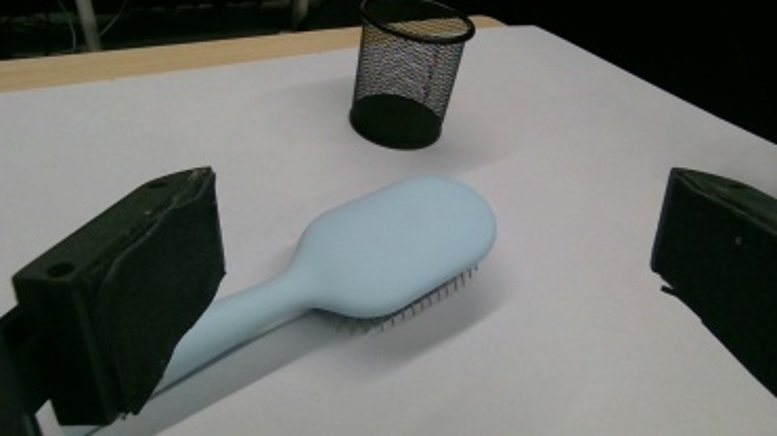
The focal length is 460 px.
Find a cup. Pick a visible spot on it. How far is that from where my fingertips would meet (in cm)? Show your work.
Where the fingertips would meet: at (448, 192), depth ≈ 11.2 cm
Cup: at (422, 63), depth ≈ 33.3 cm
Forward = object depth - fingertip depth = 33.3 - 11.2 = 22.1 cm
Right of the fingertips ≈ 0.0 cm
Down from the fingertips ≈ -9.0 cm
Total distance = sqrt(forward^2 + right^2 + down^2) = sqrt(22.1^2 + 0.0^2 + (-9.0)^2) = 23.9 cm
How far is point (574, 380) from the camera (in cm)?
24.3
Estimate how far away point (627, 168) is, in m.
0.429
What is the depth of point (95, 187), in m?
0.281
